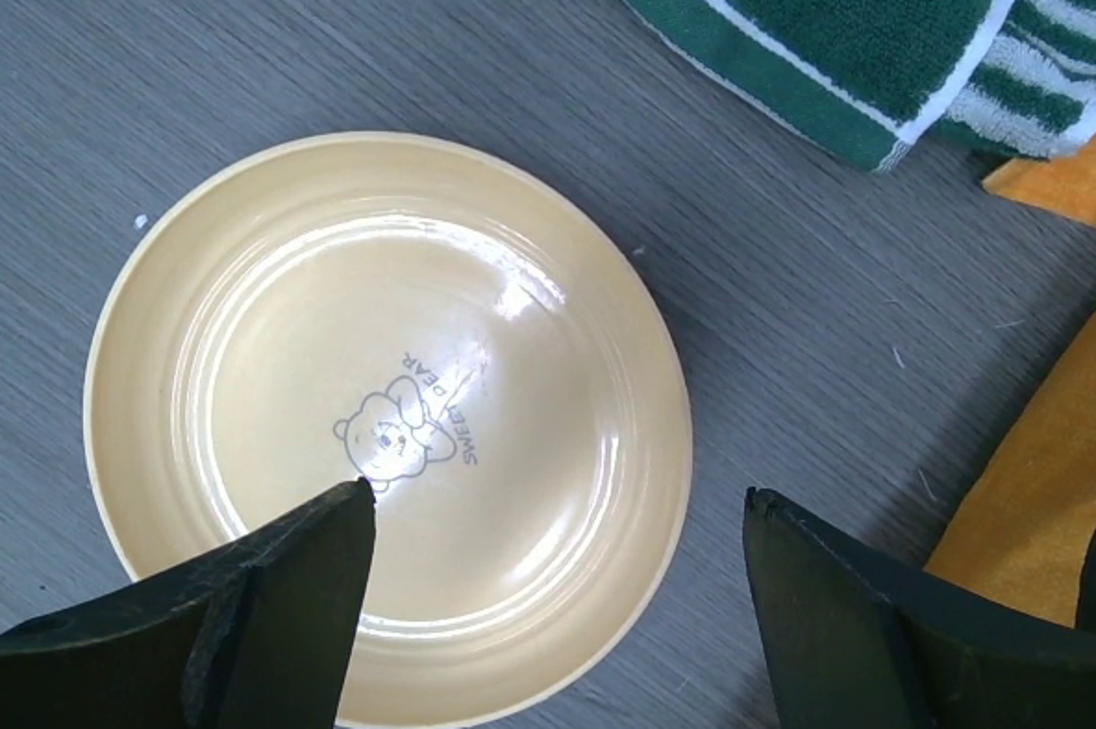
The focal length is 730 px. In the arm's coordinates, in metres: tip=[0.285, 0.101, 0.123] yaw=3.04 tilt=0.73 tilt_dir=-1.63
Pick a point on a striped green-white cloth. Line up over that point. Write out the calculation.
Striped green-white cloth: at (1013, 63)
Going straight down, the gripper lands at: (573, 423)
Gap right in the image ≈ 0.124 m
Gap up in the image ≈ 0.109 m
Image right, in the arm's axes = (cos(yaw), sin(yaw)) = (cos(3.04), sin(3.04)) = (-0.995, 0.101)
Image up, in the arm's axes = (-sin(yaw), cos(yaw)) = (-0.101, -0.995)
Move = gap right × image right + gap up × image up = 0.124 × (-0.995, 0.101) + 0.109 × (-0.101, -0.995) = (-0.134, -0.096) m
Goal = tip + move = (0.285, 0.101) + (-0.134, -0.096) = (0.151, 0.005) m
Length of the move = √((-0.134)² + (-0.096)²) = 0.165 m
Lined up already (within 0.02 m)? 0.165 ≥ 0.02, so no
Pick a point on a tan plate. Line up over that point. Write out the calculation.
Tan plate: at (384, 306)
Going straight down, the gripper lands at: (573, 423)
Gap right in the image ≈ -0.065 m
Gap up in the image ≈ 0.040 m
Image right, in the arm's axes = (cos(yaw), sin(yaw)) = (cos(3.04), sin(3.04)) = (-0.995, 0.101)
Image up, in the arm's axes = (-sin(yaw), cos(yaw)) = (-0.101, -0.995)
Move = gap right × image right + gap up × image up = -0.065 × (-0.995, 0.101) + 0.040 × (-0.101, -0.995) = (0.061, -0.046) m
Goal = tip + move = (0.285, 0.101) + (0.061, -0.046) = (0.346, 0.055) m
Length of the move = √(0.061² + (-0.046)²) = 0.076 m
Lined up already (within 0.02 m)? 0.076 ≥ 0.02, so no
